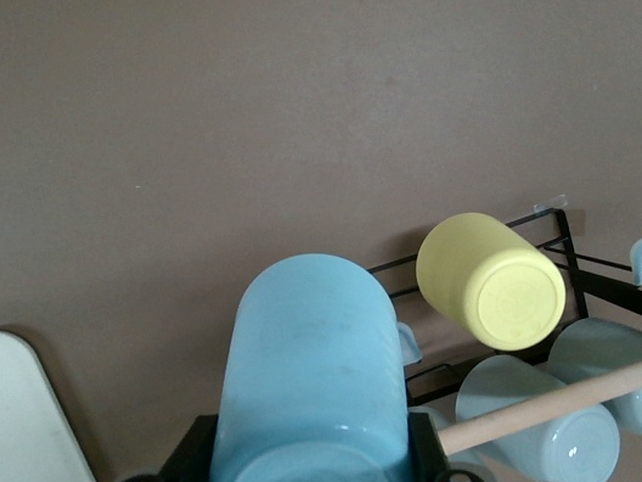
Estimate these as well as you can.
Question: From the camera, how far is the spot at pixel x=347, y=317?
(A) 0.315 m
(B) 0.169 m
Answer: (B)

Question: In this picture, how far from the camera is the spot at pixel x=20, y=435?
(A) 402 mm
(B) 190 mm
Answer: (A)

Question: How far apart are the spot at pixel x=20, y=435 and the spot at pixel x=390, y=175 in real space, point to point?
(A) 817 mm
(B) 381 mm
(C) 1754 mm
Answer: (B)

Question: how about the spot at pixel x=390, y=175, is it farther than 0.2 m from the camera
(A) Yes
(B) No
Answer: (A)

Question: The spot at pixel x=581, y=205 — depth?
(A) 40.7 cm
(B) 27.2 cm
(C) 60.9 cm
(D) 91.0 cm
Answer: (A)

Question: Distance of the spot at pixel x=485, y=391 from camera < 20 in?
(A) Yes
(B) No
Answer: (A)

